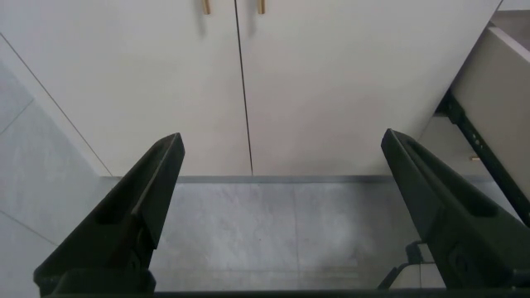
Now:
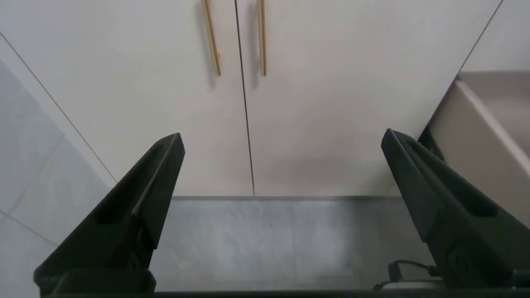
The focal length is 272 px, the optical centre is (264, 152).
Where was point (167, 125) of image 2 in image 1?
[151, 86]
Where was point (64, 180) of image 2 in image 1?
[33, 151]
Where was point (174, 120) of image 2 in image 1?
[158, 79]
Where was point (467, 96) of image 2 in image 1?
[504, 41]
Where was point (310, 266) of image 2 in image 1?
[315, 253]
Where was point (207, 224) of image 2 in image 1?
[201, 208]
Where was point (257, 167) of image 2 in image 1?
[255, 140]
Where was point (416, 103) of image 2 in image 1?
[439, 56]
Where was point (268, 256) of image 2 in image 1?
[268, 241]
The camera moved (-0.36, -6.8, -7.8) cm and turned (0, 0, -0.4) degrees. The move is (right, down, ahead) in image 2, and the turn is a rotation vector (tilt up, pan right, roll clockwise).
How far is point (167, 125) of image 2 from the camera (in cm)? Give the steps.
Match in image 1: (151, 86)
Lens distortion: small
With the camera's turn undone = (151, 86) rotated by (0, 0, 0.4) degrees = (151, 85)
Disparity in y = 85 - 125 = -40 px
Pixels from centre = 85 - 152 = -67 px
Depth = (focal length · move down - pixels from centre · move ahead) / disparity = (272 · (-6.8) - (-67) · (-7.8)) / (-40) = (-1849.6 - 522.6) / (-40) = -2372.2 / (-40) = 59.3 cm
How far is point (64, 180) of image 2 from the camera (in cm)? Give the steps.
Match in image 1: (33, 151)
Lens distortion: small
With the camera's turn undone = (33, 151) rotated by (0, 0, 0.4) degrees = (33, 149)
Disparity in x = 33 - 64 = -31 px
Pixels from centre = 33 - 264 = -231 px
Depth = (focal length · move right - pixels from centre · move ahead) / disparity = (272 · (-0.36) - (-231) · (-7.8)) / (-31) = (-97.92 - 1801.8) / (-31) = -1899.72 / (-31) = 61.3 cm
